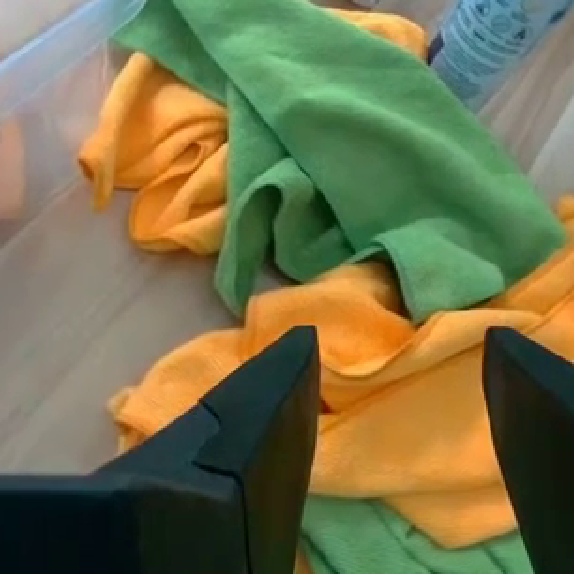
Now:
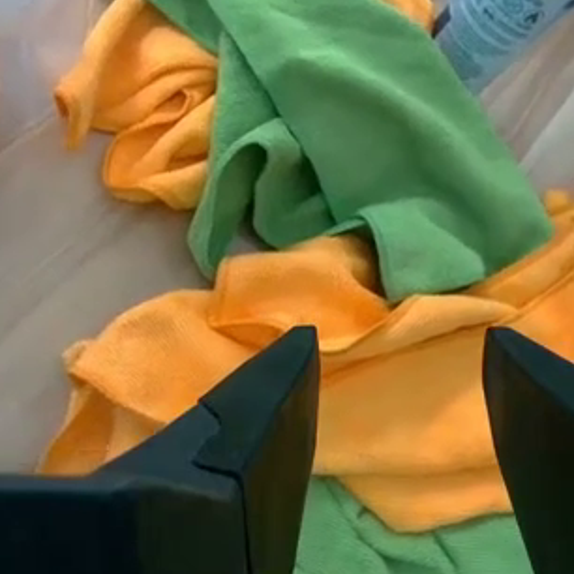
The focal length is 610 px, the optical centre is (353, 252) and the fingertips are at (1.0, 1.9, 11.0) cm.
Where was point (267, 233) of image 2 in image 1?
[290, 268]
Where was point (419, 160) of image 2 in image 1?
[427, 182]
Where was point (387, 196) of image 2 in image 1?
[400, 220]
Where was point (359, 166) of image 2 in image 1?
[370, 194]
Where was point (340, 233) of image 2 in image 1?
[359, 261]
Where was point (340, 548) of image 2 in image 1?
[392, 569]
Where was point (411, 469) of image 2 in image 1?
[454, 485]
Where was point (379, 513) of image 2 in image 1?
[428, 530]
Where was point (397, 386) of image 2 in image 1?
[431, 404]
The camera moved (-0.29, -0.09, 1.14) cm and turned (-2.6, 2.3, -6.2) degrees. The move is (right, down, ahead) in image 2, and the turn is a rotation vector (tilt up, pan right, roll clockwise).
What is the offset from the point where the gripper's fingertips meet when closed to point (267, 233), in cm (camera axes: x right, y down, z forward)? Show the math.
Match in image 1: (290, 268)
Lens distortion: small
Without the rotation = (290, 268) rotated by (2.6, -2.3, 6.2) degrees = (265, 232)
Shift in x = 265 − 267 = -2 px, too small to triangulate
Estimated depth ≈ 34.8 cm
Right of the camera = (x − centre x) × depth ÷ focal length = (267 − 353) × 34.8 ÷ 610 = -4.9 cm
Down from the camera = (y − centre y) × depth ÷ focal length = (233 − 252) × 34.8 ÷ 610 = -1.1 cm
From the fingertips = (right, down, depth) − fingertips = (-4.9, -1.1, 34.8) − (1.0, 1.9, 11.0) = (-5.9, -3.0, 23.8) cm
Is that point where the fingertips would close? no
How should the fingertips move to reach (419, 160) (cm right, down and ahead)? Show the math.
Match in image 1: (427, 182)
Lens distortion: small
Without the rotation = (427, 182) rotated by (2.6, -2.3, 6.2) degrees = (411, 161)
Shift in x = 411 − 419 = -8 px, too small to triangulate
Estimated depth ≈ 36.6 cm
Right of the camera = (x − centre x) × depth ÷ focal length = (419 − 353) × 36.6 ÷ 610 = 4.0 cm
Down from the camera = (y − centre y) × depth ÷ focal length = (160 − 252) × 36.6 ÷ 610 = -5.5 cm
From the fingertips = (right, down, depth) − fingertips = (4.0, -5.5, 36.6) − (1.0, 1.9, 11.0) = (3.0, -7.4, 25.6) cm
Is that point where the fingertips would close? no
